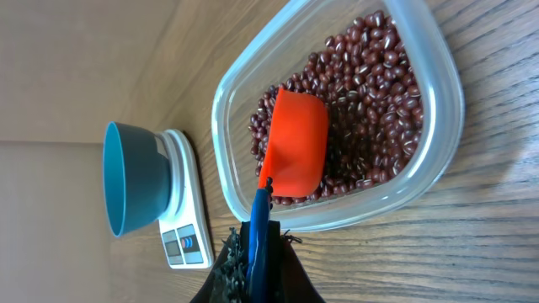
how wide the scoop is? Roughly is fine. Tell me briefly.
Answer: Something like 3 centimeters.
Sanity check: how long is the scoop really? Roughly is fine. Tell me briefly.
Answer: Around 6 centimeters, longest side.
I need to know which is nearer the camera, the blue bowl or the white scale. Tell me briefly.
Answer: Looks like the blue bowl.
